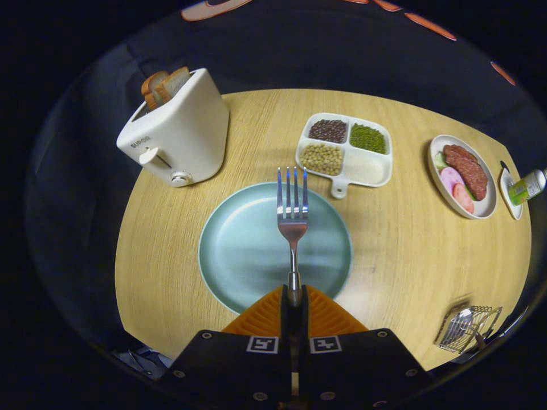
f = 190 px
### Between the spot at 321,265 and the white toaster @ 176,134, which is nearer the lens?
the white toaster @ 176,134

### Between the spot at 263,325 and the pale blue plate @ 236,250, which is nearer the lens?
the spot at 263,325

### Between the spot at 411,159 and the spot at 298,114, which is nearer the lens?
the spot at 411,159

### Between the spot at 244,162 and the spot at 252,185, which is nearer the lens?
the spot at 252,185

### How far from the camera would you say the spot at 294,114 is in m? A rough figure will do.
0.37m

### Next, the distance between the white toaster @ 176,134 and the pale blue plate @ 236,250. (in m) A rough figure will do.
0.20m

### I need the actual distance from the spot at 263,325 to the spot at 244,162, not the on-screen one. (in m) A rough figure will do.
0.30m

